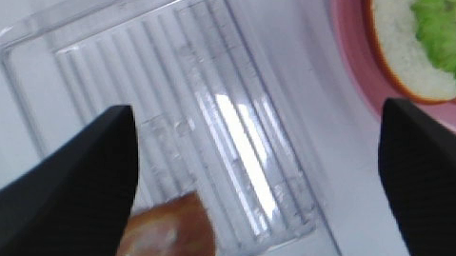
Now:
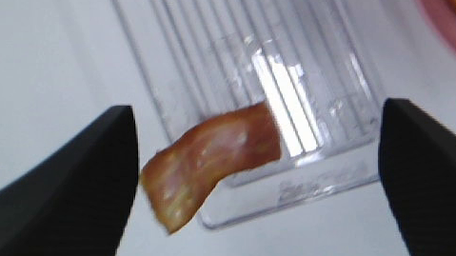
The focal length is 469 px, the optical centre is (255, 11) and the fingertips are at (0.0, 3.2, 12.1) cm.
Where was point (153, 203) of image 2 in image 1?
out of view
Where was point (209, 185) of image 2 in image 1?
out of view
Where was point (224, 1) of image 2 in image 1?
[148, 79]
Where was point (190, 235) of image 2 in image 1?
out of view
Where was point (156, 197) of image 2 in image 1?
out of view
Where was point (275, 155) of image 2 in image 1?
[209, 254]
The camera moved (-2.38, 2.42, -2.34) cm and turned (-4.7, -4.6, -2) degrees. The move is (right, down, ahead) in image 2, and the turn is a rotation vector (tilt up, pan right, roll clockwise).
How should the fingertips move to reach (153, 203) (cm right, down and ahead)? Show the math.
In image 1: out of view, so can't triangulate
Estimated depth ~ 26.3 cm
Right of the camera = (x - centre x) * depth / focal length = (153 - 255) * 26.3 / 469 = -5.7 cm
Down from the camera = (y - centre y) * depth / focal length = (203 - 11) * 26.3 / 469 = 10.8 cm
Offset = (right, down, depth) - fingertips = (-5.7, 10.8, 26.3) - (0.0, 3.2, 12.1) = (-5.7, 7.6, 14.2) cm
If I closed now, would that point be between the fingertips? no
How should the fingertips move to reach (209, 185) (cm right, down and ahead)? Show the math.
In image 1: out of view, so can't triangulate
Estimated depth ~ 31.8 cm
Right of the camera = (x - centre x) * depth / focal length = (209 - 255) * 31.8 / 469 = -3.1 cm
Down from the camera = (y - centre y) * depth / focal length = (185 - 11) * 31.8 / 469 = 11.8 cm
Offset = (right, down, depth) - fingertips = (-3.1, 11.8, 31.8) - (0.0, 3.2, 12.1) = (-3.1, 8.6, 19.7) cm
If I closed now, would that point be between the fingertips? no
